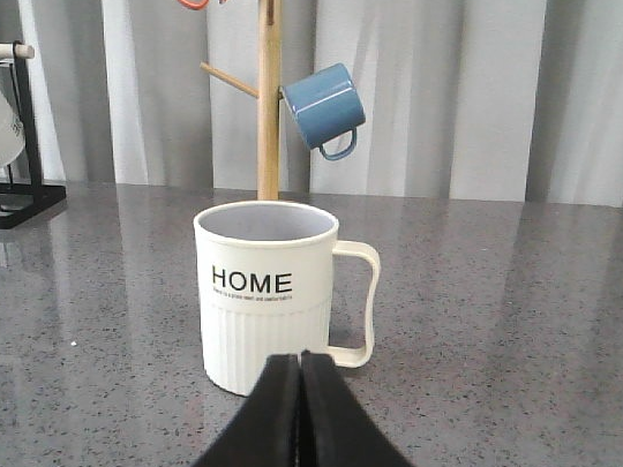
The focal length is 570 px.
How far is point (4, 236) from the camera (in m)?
0.569
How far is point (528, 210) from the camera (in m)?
0.702
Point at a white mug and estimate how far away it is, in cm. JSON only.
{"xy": [263, 253], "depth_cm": 29.1}
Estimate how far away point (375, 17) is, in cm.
66.9
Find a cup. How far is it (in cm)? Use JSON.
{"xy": [325, 106], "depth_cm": 56.0}
